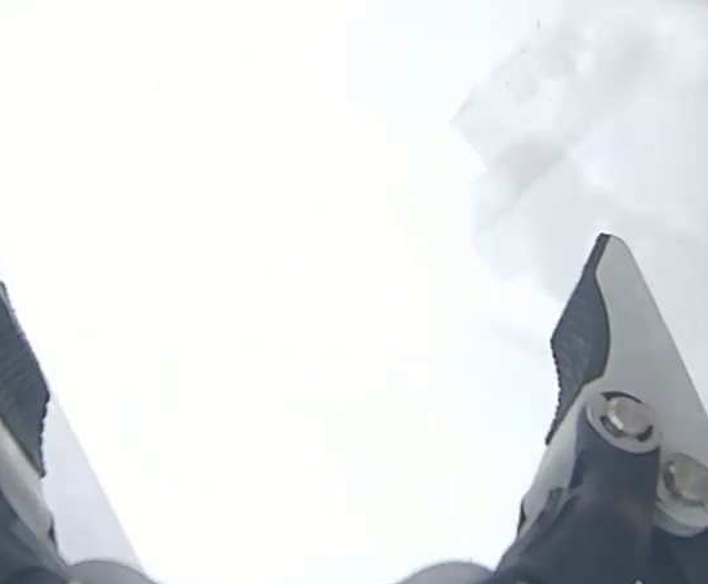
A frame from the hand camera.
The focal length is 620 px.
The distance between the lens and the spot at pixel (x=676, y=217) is 245 millimetres.
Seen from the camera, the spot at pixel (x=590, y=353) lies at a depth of 106 millimetres.
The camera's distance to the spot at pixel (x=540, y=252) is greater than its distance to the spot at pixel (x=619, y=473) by 184 millimetres.
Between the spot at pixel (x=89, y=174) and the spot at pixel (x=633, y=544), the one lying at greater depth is the spot at pixel (x=89, y=174).
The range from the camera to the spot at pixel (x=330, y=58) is 292 millimetres.
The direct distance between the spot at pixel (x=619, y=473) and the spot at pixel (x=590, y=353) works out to 26 millimetres.
